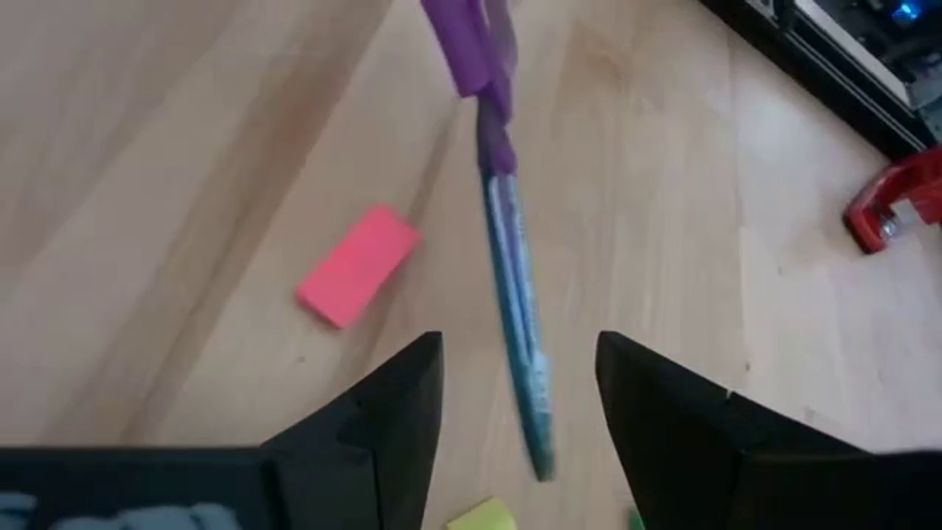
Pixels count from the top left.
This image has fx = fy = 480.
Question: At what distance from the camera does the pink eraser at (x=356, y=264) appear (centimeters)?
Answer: 15.8 centimeters

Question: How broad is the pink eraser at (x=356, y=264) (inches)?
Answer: 0.8 inches

